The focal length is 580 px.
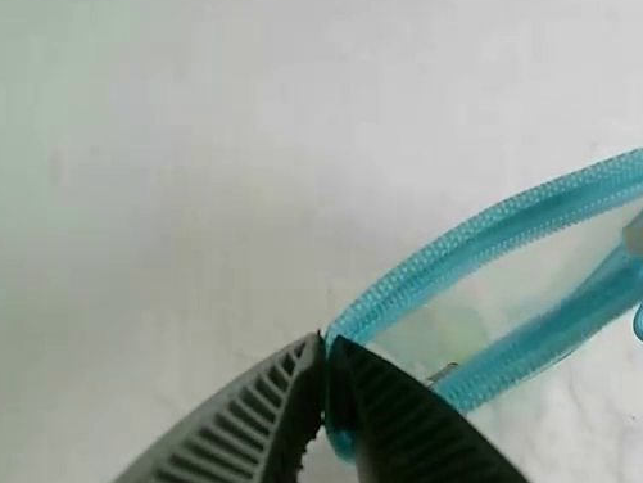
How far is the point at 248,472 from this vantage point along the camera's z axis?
0.294 ft

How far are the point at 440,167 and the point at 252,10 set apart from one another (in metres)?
0.176

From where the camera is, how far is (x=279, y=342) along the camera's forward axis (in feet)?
1.071

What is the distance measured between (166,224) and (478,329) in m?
0.194

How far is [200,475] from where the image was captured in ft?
0.289

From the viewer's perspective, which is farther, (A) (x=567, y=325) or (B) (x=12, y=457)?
(B) (x=12, y=457)

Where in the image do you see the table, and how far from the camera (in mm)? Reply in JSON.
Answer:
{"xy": [139, 176], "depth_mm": 368}

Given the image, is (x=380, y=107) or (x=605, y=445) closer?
(x=605, y=445)

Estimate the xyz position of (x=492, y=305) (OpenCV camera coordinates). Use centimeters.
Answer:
(9.8, 3.6, 32.7)

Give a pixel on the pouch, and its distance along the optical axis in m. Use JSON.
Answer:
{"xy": [510, 284], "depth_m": 0.332}

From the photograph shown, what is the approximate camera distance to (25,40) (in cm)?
41.1

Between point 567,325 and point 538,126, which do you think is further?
point 538,126

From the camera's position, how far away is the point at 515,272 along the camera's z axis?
334 mm

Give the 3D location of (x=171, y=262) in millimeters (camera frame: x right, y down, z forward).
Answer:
(-88, 12, 347)

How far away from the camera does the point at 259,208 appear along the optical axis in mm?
355

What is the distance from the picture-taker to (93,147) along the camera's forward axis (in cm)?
37.8

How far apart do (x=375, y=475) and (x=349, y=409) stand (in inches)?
0.94

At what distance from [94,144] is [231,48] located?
11.0 centimetres

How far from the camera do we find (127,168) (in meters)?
0.371
